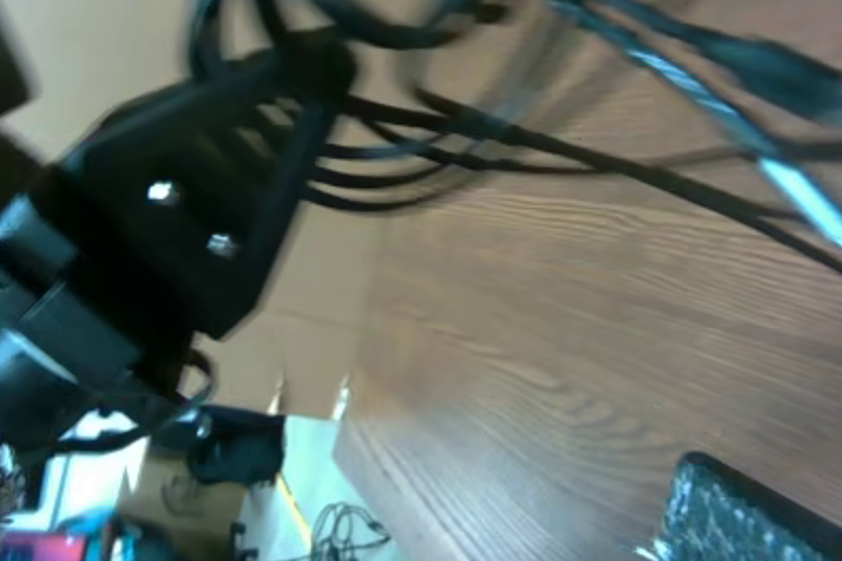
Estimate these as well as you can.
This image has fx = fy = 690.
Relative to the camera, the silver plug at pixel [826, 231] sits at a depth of 41.6cm.
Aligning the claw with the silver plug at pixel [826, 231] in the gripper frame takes 29.2cm right and 10.2cm down.
